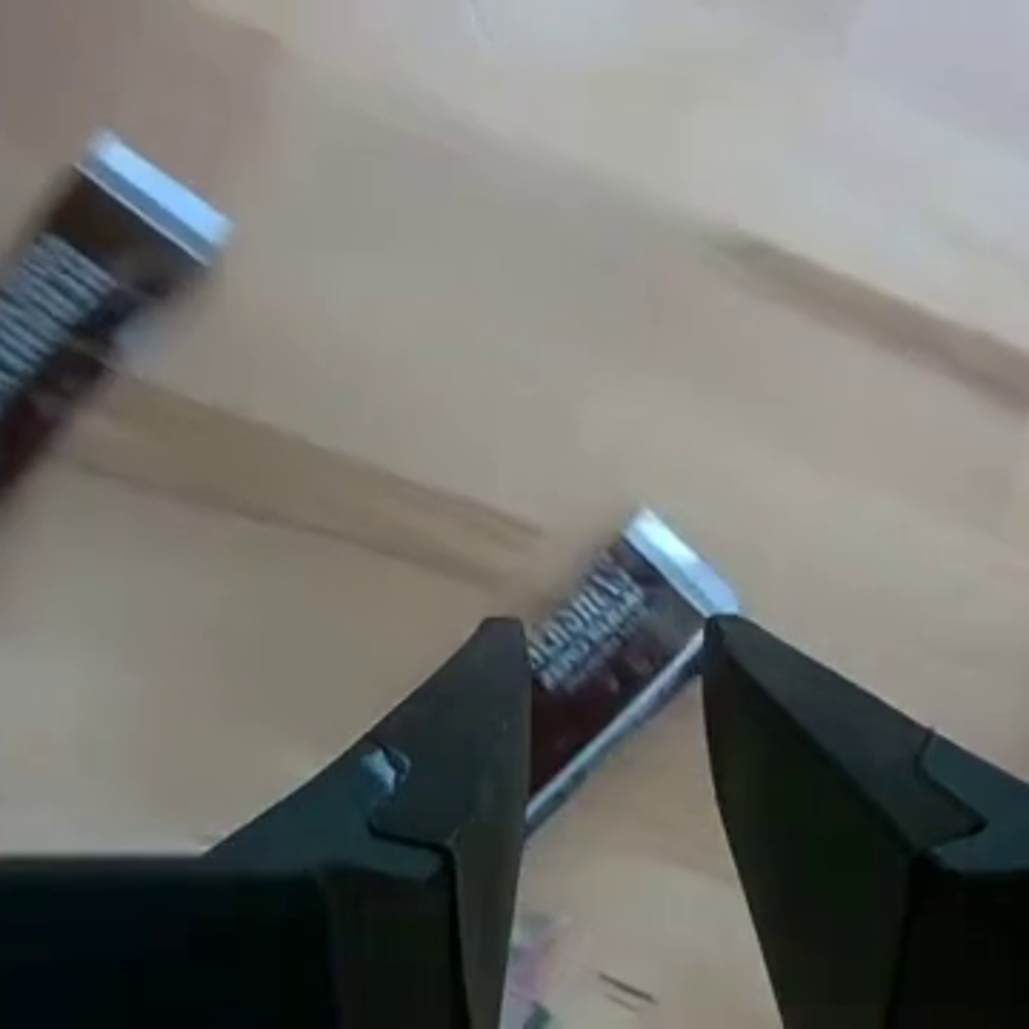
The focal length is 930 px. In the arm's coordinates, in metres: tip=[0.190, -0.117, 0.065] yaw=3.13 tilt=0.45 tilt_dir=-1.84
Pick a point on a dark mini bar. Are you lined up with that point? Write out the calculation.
Dark mini bar: pixel (601, 664)
Where the gripper would land: (554, 627)
Error right in the picture ≈ 0.010 m
Error up in the picture ≈ -0.007 m
Picture right, in the arm's axes = (cos(yaw), sin(yaw)) = (cos(3.13), sin(3.13)) = (-1.000, 0.012)
Picture up, in the arm's axes = (-sin(yaw), cos(yaw)) = (-0.012, -1.000)
Move = error right × picture right + error up × picture up = 0.010 × (-1.000, 0.012) + (-0.007) × (-0.012, -1.000) = (-0.010, 0.007) m
Target = tip + move = (0.190, -0.117) + (-0.010, 0.007) = (0.180, -0.110) m
Distance to move = √((-0.010)² + 0.007²) = 0.012 m
Lined up (within 0.02 m)? 0.012 < 0.02, so yes
